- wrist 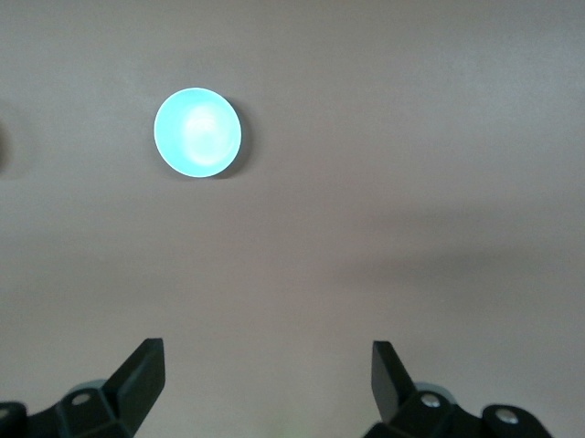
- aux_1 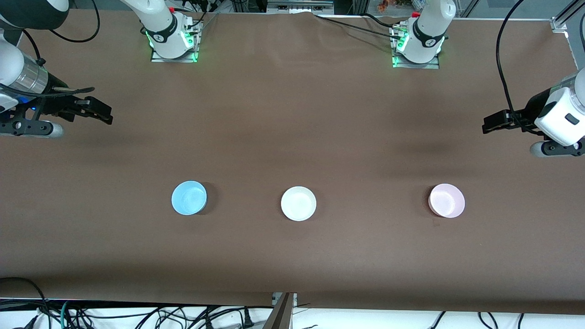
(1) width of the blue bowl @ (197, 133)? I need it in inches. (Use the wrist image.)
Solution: 5 in
